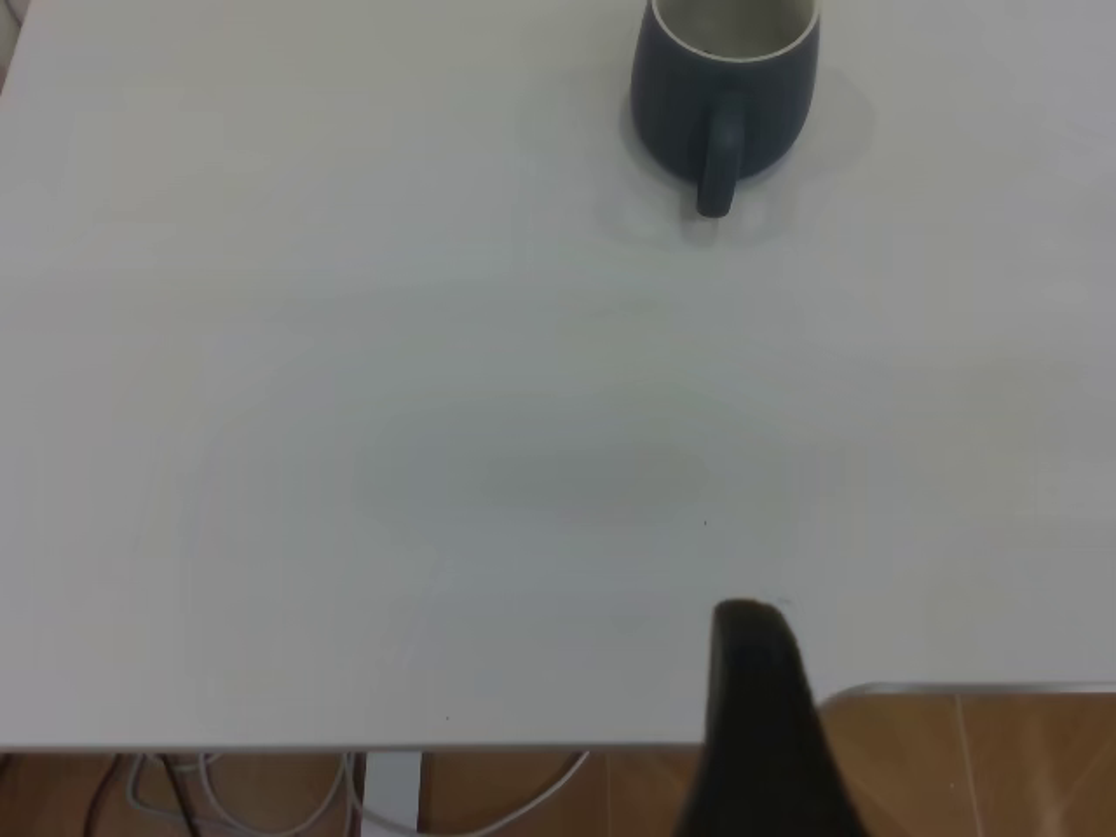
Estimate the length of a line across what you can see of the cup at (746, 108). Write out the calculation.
Physical span ≈ 8.5 cm
Edges: (632, 108), (808, 108)
Span in pixels = 808 - 632 = 176 px
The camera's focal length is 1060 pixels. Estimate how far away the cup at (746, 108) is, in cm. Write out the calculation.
Depth = focal length * physical span / span in pixels = 1060 * 8.5 / 176 = 51.2 cm
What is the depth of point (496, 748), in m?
0.42
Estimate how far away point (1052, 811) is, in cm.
121.8
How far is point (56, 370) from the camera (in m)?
0.49
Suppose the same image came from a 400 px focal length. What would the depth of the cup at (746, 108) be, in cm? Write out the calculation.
Depth = focal length * physical span / span in pixels = 400 * 8.5 / 176 = 19.3 cm
